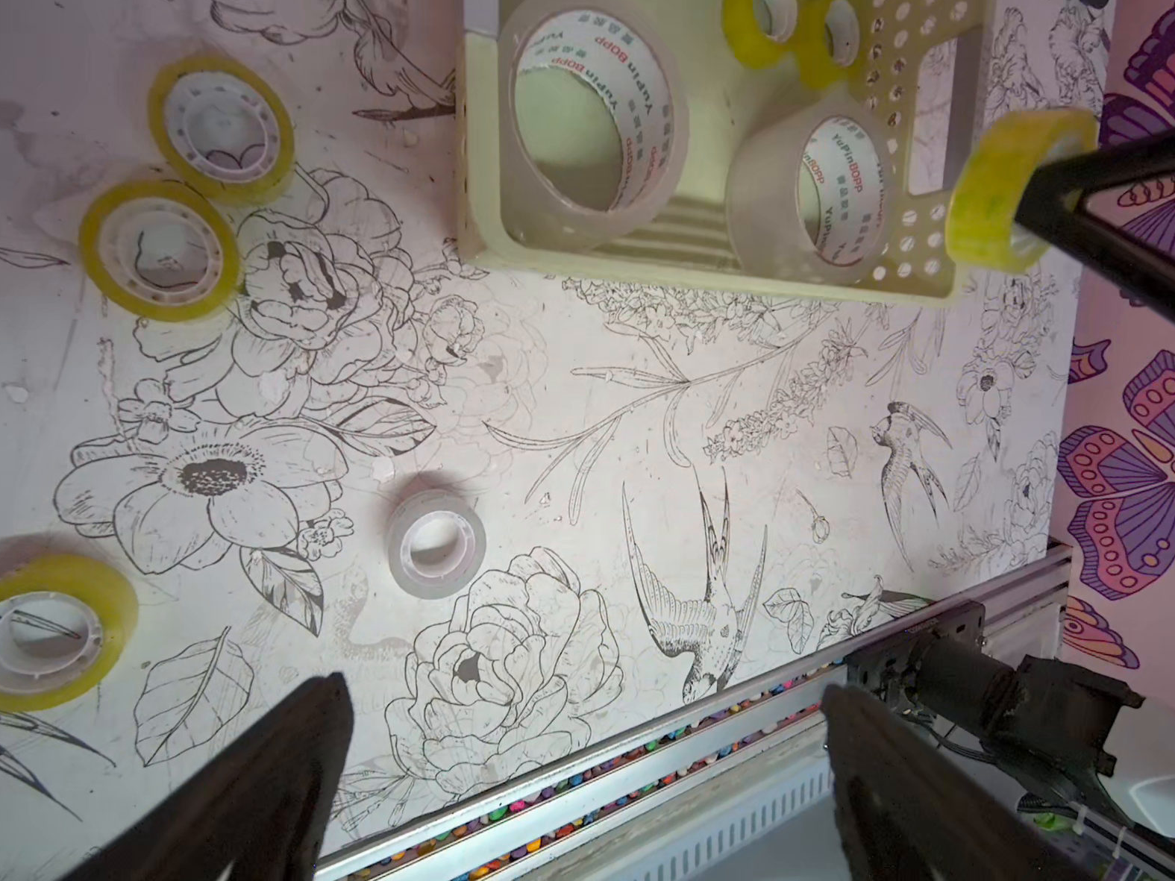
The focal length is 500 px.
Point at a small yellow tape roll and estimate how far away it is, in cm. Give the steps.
Pixel: (5, 677)
Edge pixels: (6, 576), (75, 696)
Size in pixels = sqrt((75 - 6)**2 + (696 - 576)**2) = 138 px
True size ~ 4.8 cm
Depth = focal length * true size / size in pixels = 500 * 4.8 / 138 = 17.4 cm
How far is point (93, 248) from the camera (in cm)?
17.6
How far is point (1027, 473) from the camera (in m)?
0.54
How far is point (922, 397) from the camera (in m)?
0.43
